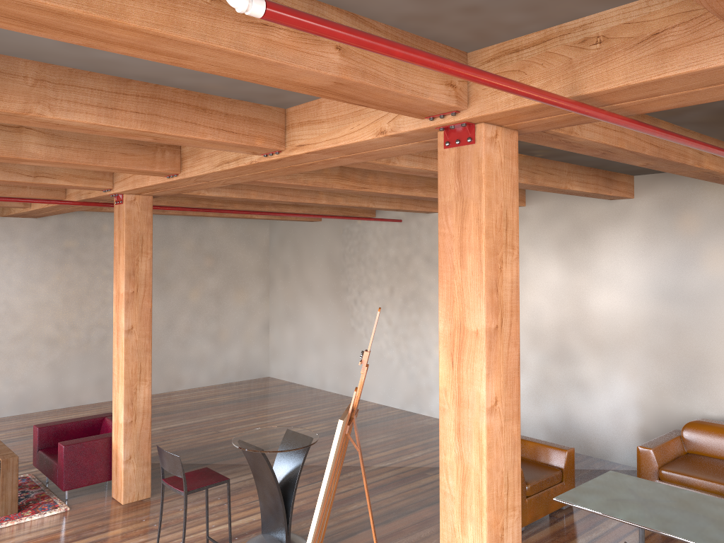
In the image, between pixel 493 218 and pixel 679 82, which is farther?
pixel 493 218

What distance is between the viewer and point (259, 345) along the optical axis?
502 inches

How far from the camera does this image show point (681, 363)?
6.90 meters

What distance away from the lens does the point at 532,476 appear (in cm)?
578

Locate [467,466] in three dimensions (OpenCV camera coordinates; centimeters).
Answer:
(51, 108, 303)

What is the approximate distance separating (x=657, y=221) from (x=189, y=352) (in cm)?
835

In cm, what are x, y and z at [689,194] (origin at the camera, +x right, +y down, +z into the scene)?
(359, -52, 687)

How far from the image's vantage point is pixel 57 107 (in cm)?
309

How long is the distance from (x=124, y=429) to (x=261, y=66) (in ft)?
16.6

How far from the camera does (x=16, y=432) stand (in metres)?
8.79

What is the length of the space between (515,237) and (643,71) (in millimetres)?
1063

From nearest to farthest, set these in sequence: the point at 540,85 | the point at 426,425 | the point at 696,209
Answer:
the point at 540,85 → the point at 696,209 → the point at 426,425

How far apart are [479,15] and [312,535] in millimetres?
2739

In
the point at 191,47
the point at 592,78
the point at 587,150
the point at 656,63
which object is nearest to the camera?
the point at 191,47

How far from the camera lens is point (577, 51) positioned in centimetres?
251

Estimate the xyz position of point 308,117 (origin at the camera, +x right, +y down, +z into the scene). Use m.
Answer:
(-0.33, -0.76, 3.83)

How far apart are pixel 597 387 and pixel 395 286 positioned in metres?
3.62

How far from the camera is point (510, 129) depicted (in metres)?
3.14

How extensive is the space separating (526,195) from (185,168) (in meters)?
4.95

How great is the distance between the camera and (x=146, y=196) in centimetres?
641

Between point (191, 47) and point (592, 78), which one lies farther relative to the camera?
point (592, 78)

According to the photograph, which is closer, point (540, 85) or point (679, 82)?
point (679, 82)

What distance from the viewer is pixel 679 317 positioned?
6924mm
